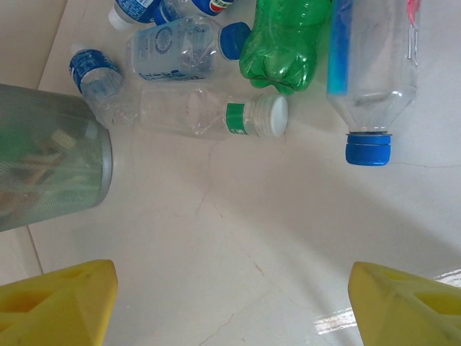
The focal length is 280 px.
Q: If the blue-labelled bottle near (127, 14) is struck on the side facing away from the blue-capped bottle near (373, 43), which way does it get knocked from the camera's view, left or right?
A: right
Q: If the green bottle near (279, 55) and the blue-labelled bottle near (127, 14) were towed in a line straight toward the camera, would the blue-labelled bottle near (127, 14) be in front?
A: no
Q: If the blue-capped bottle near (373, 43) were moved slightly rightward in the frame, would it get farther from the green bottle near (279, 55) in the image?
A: yes
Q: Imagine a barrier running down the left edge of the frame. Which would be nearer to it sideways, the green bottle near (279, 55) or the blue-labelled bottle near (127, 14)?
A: the blue-labelled bottle
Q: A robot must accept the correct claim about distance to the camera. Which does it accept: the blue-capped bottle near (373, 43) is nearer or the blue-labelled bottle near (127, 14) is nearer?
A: the blue-capped bottle is nearer
